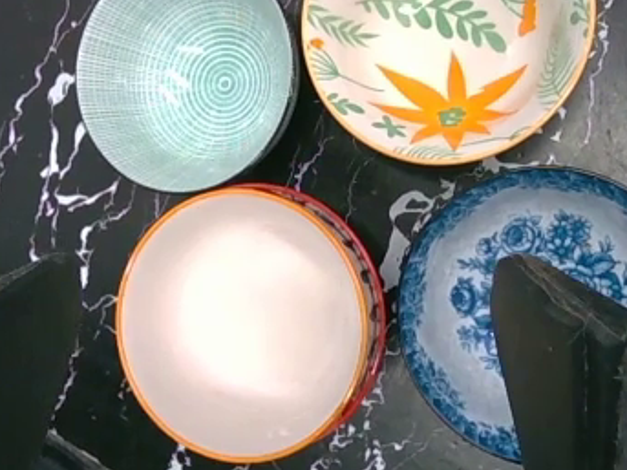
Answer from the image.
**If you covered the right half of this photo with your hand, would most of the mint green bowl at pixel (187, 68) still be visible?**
Yes

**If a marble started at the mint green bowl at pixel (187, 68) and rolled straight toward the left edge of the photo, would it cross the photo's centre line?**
No

